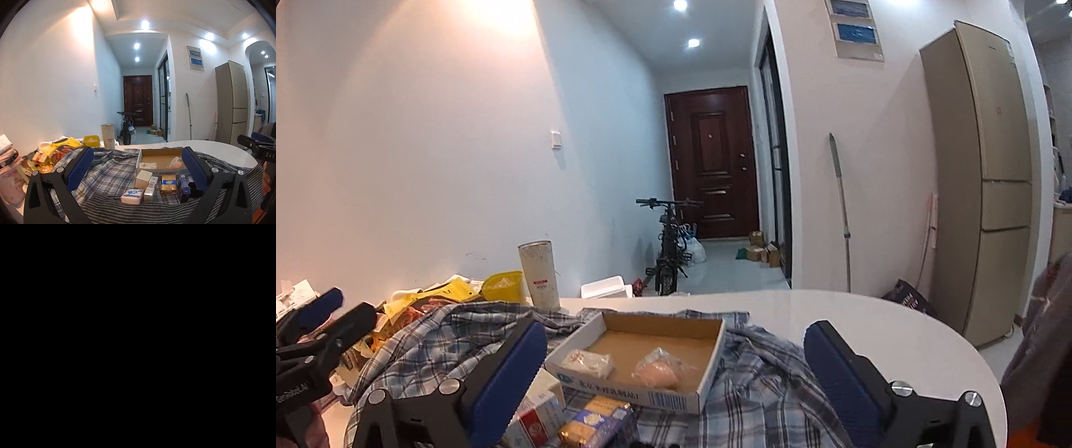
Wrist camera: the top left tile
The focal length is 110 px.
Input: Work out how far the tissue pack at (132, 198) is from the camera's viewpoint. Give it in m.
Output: 0.209 metres
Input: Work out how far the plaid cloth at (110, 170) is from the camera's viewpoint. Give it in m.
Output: 0.410 metres
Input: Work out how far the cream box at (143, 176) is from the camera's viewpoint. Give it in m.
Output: 0.303 metres
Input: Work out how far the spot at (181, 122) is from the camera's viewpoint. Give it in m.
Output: 1.678 metres
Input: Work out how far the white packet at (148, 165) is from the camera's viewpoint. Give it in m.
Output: 0.415 metres
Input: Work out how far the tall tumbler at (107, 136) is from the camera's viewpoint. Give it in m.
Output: 0.593 metres
